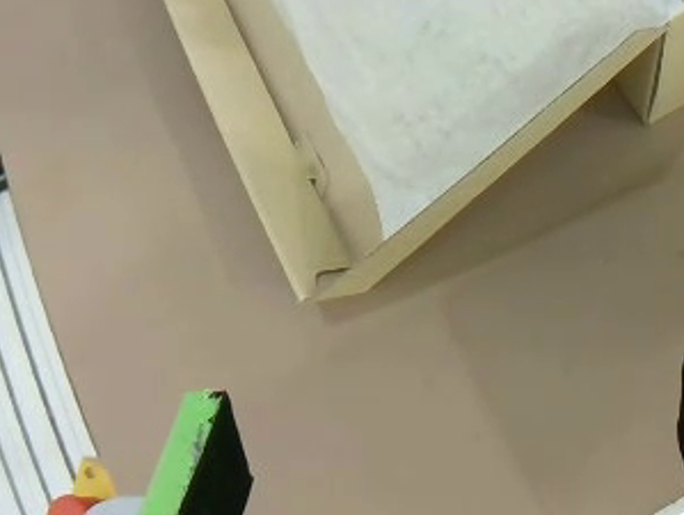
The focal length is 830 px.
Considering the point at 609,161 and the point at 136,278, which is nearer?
the point at 609,161

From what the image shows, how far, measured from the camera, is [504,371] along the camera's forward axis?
0.41 m

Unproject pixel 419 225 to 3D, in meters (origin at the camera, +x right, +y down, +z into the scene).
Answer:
(0.037, -0.015, 0.394)

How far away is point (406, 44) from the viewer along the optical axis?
1.342 feet

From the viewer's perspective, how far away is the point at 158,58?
1.691 feet

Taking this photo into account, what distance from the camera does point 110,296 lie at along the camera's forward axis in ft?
1.59

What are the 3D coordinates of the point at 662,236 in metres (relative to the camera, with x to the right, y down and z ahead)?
(0.165, -0.009, 0.405)

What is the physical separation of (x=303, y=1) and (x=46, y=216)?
213 mm

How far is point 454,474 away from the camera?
16.05 inches

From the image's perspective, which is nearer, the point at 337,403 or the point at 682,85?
the point at 682,85

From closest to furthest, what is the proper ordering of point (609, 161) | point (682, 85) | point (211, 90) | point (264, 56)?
1. point (682, 85)
2. point (609, 161)
3. point (211, 90)
4. point (264, 56)

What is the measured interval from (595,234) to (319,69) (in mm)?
178

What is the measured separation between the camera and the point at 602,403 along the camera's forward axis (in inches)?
15.55

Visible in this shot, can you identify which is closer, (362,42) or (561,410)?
(561,410)

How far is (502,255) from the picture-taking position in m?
0.43

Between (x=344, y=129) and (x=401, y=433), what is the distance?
0.542 ft

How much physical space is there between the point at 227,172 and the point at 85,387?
6.06 inches

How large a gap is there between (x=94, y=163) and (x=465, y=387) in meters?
0.27

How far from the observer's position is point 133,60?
1.711 ft

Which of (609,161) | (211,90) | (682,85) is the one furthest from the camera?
(211,90)

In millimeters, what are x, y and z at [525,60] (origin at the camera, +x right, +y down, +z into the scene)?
(82, -89, 361)

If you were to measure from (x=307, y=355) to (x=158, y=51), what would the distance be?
222 mm

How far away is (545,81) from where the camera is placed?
355 millimetres
